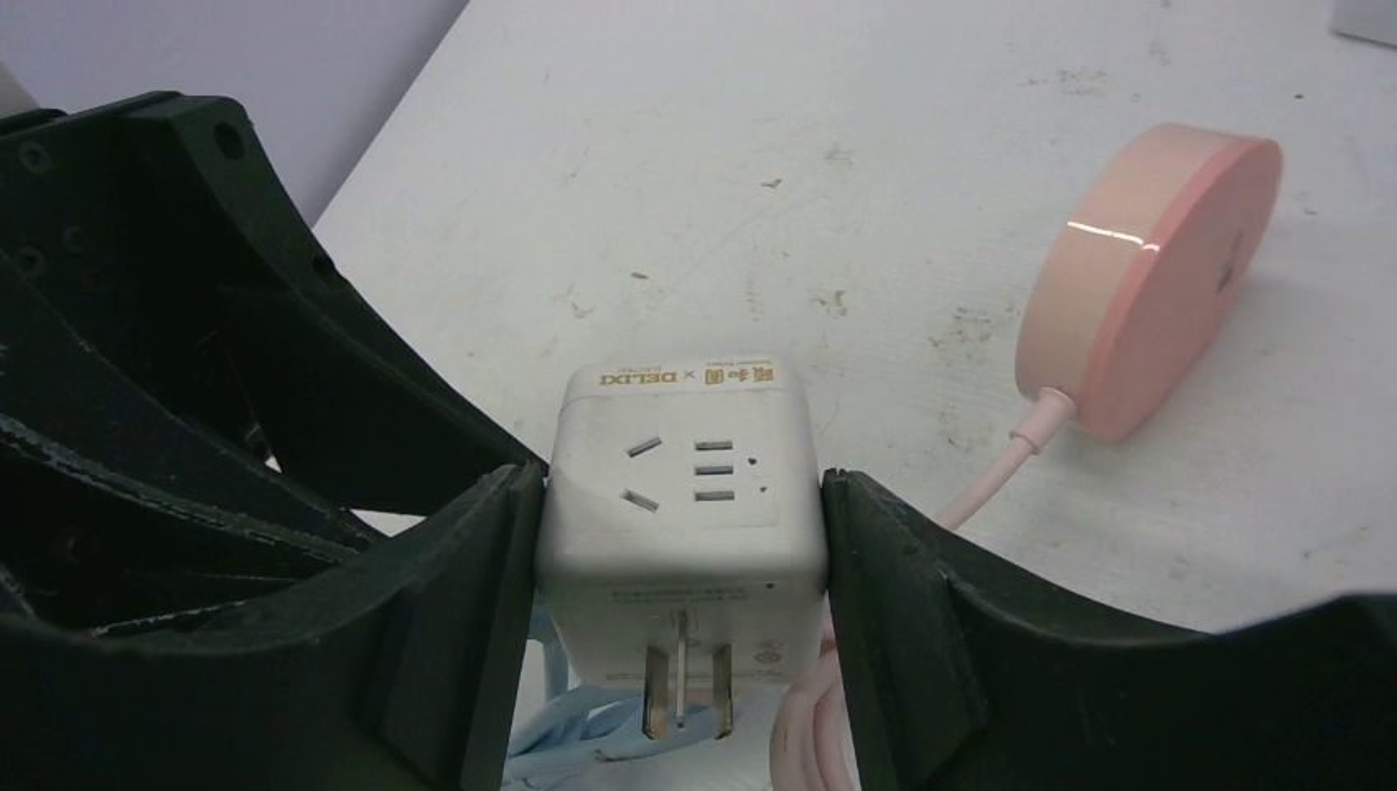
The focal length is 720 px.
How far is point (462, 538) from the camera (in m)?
0.101
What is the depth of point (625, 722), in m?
0.243
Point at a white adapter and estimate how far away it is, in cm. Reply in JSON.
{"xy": [681, 564], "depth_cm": 13.0}
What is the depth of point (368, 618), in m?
0.072
